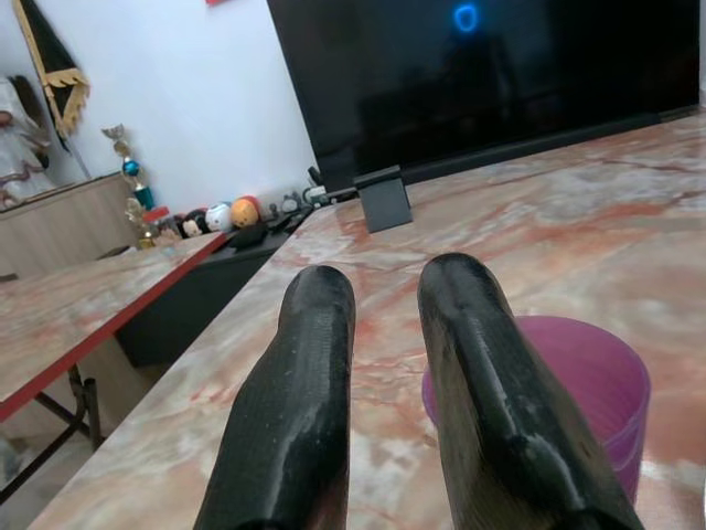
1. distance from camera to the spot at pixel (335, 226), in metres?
Measured from the camera, the spot at pixel (335, 226) is 0.753 meters away.
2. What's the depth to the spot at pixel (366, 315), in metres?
From the lens, the spot at pixel (366, 315) is about 0.426 meters away.
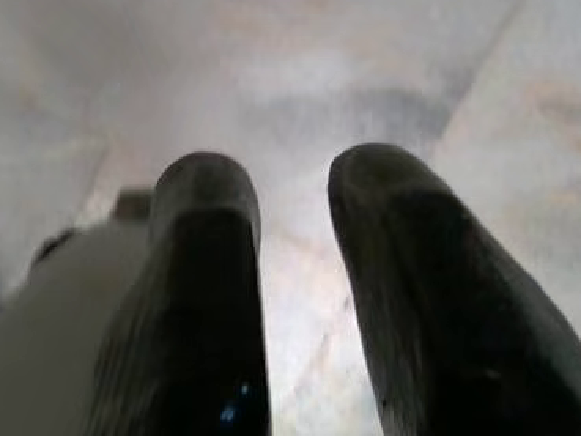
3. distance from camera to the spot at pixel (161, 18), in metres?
Measured from the camera, the spot at pixel (161, 18) is 0.593 meters away.
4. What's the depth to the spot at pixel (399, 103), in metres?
From the lens, the spot at pixel (399, 103) is about 0.621 meters away.
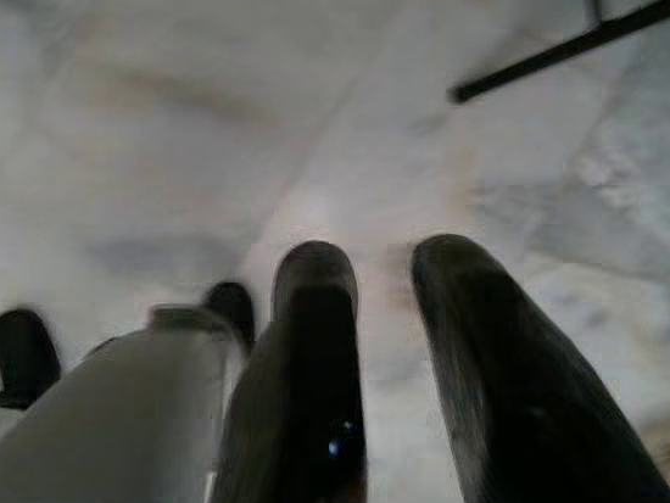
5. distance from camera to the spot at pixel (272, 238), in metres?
Measured from the camera, the spot at pixel (272, 238) is 0.647 meters away.
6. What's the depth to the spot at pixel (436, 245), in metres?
From the lens, the spot at pixel (436, 245) is about 0.098 meters away.
